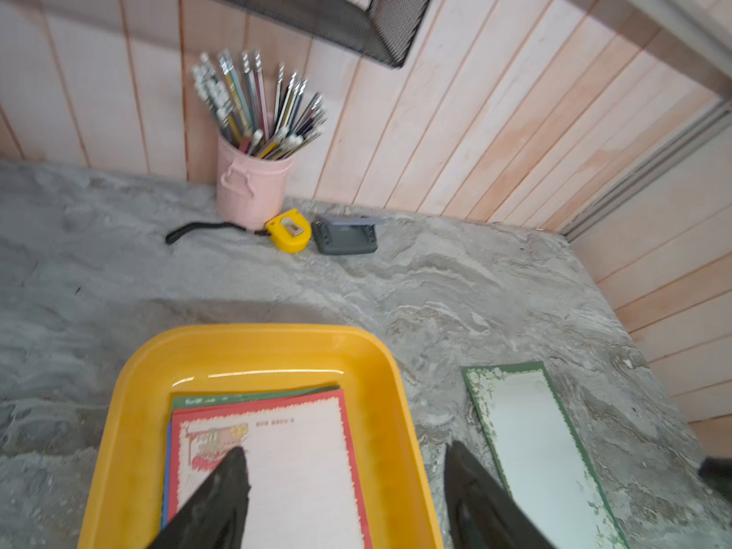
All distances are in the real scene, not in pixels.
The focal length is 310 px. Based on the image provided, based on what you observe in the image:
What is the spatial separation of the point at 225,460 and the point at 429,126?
0.501 metres

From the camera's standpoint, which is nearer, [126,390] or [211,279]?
[126,390]

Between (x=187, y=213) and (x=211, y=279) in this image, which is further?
(x=187, y=213)

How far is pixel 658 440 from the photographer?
53.6cm

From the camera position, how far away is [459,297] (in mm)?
523

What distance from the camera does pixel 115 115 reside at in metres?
0.348

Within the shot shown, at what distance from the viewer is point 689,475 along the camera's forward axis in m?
0.520

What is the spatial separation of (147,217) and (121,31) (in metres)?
0.180

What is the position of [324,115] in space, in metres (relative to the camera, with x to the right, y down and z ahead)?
(-0.049, -0.168, 0.348)

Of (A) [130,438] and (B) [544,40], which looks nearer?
(A) [130,438]

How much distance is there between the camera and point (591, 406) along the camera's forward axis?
51.2cm

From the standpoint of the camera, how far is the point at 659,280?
67.9 centimetres

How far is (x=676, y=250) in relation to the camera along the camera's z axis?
2.163 feet

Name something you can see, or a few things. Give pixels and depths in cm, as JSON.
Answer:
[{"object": "paper", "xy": [295, 465], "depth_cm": 29.0}]

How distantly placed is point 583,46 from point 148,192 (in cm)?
62.5

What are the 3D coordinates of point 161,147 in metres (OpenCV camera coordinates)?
(-0.268, -0.155, 0.388)

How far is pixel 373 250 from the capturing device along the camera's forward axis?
0.486 meters

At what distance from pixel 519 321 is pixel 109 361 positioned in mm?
583
